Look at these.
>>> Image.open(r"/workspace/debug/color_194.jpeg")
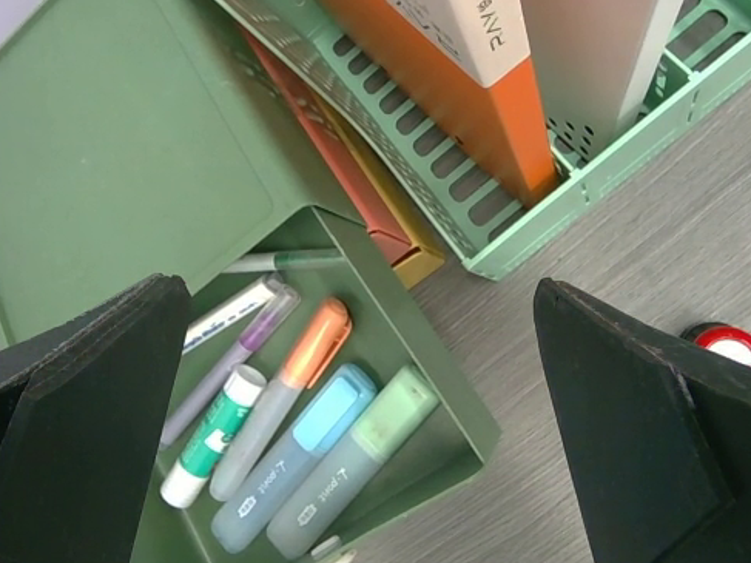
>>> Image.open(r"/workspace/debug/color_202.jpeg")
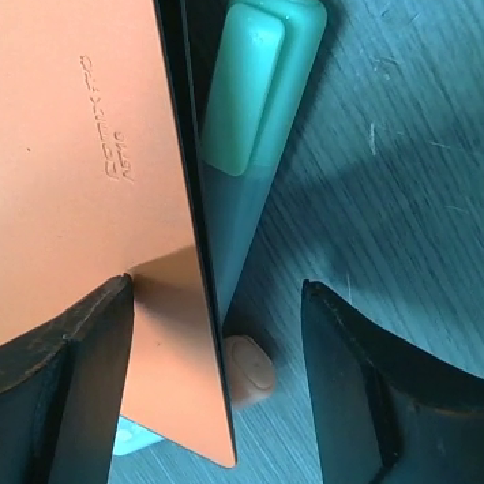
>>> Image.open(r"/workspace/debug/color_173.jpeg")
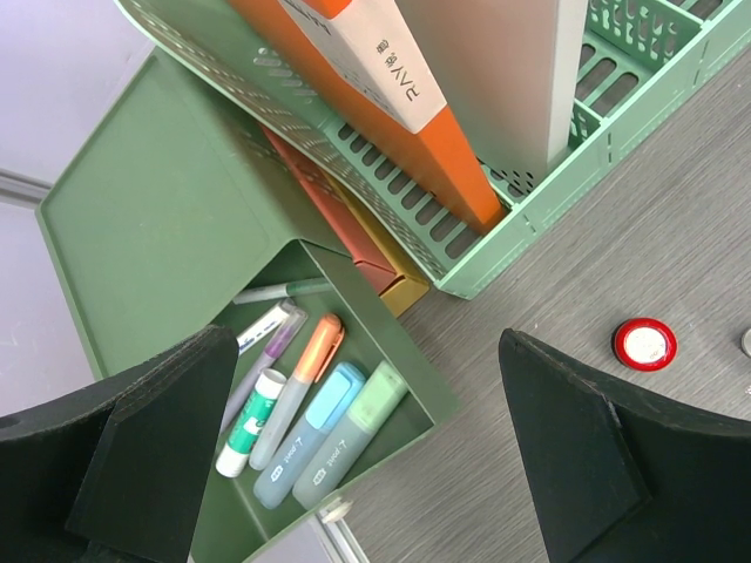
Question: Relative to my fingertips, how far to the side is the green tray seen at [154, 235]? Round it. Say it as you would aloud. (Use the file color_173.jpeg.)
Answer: fourteen centimetres left

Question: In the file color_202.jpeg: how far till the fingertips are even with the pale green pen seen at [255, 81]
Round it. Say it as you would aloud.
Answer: two centimetres

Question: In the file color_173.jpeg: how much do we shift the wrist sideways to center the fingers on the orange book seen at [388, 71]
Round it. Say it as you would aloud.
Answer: one centimetre right

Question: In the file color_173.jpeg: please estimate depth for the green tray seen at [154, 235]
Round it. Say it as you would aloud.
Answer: thirty-one centimetres

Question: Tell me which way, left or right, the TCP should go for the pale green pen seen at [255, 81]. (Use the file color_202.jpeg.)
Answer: right

